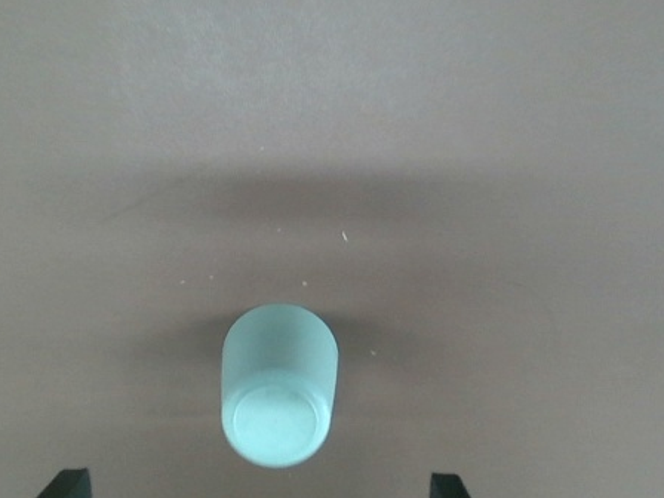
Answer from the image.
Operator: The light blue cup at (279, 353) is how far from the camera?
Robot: About 312mm.
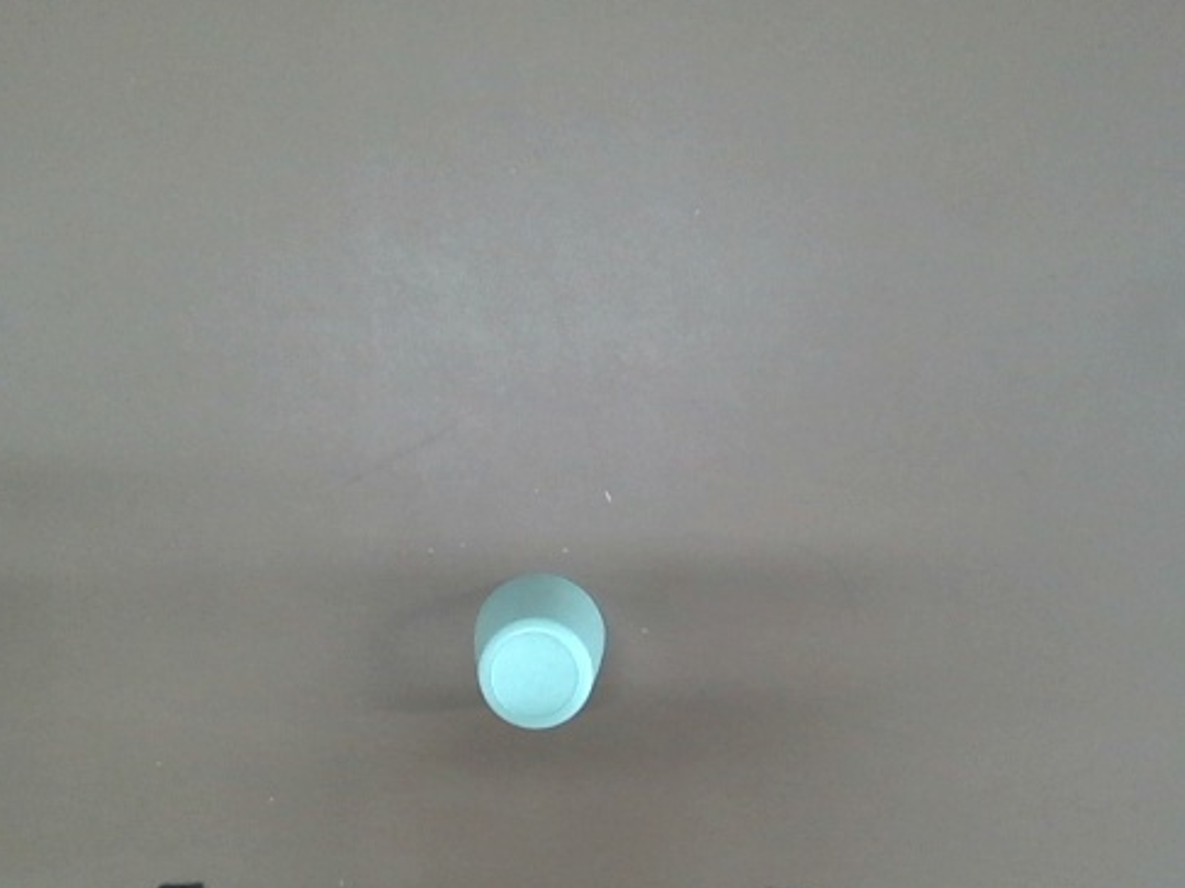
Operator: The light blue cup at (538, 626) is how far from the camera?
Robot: About 459mm.
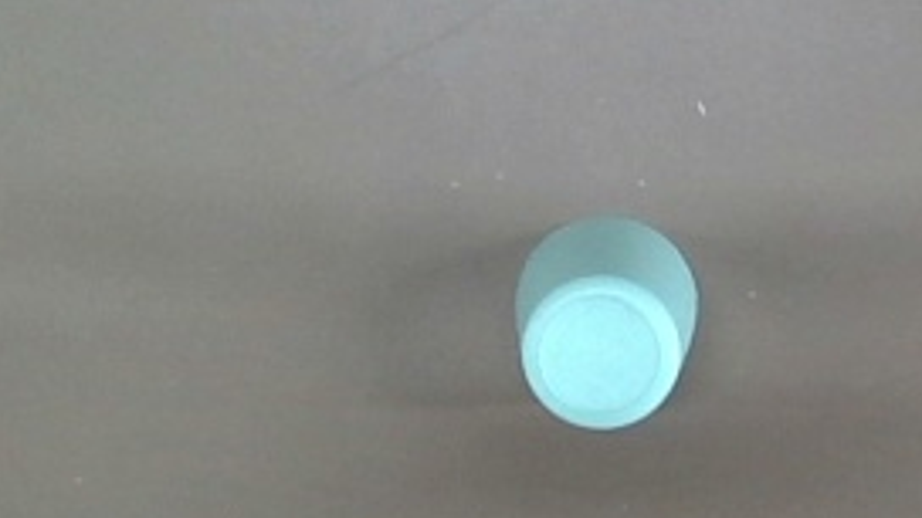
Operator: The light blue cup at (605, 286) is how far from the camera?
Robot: About 462mm.
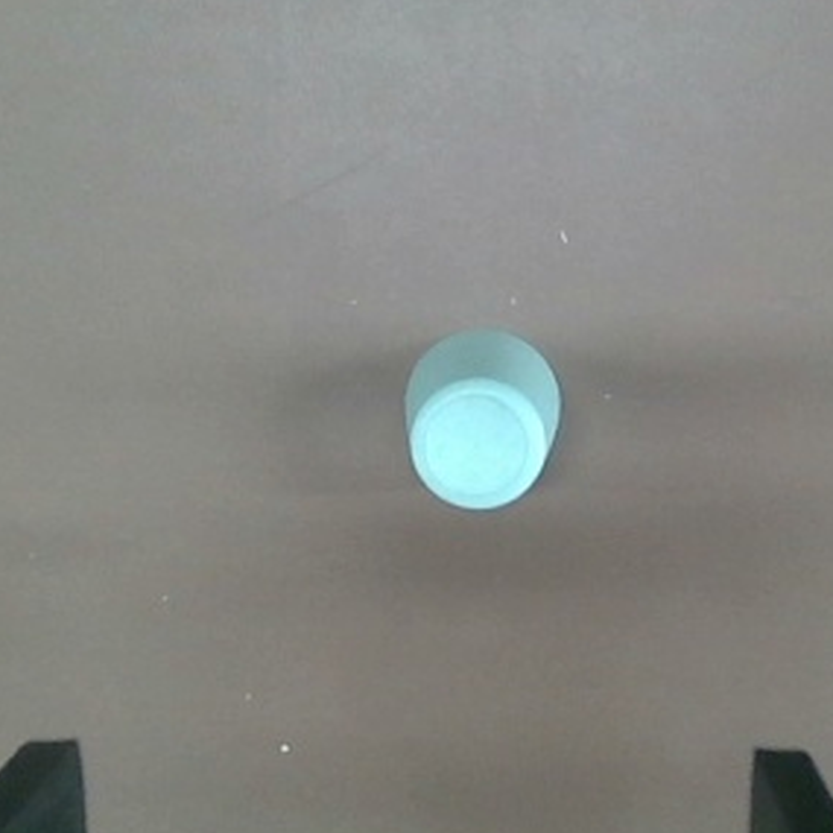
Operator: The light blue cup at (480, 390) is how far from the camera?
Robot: About 466mm.
